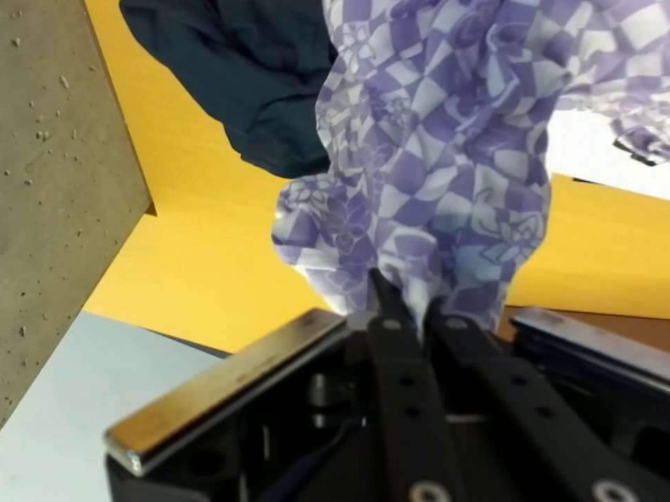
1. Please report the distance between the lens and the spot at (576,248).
roughly 25.5 inches
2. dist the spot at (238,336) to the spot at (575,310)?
roughly 26.3 inches
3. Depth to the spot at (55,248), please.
roughly 24.0 inches
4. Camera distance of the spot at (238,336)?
roughly 43.6 inches
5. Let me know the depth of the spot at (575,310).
roughly 29.3 inches
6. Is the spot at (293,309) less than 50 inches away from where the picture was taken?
yes
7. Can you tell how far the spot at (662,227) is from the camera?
roughly 23.3 inches
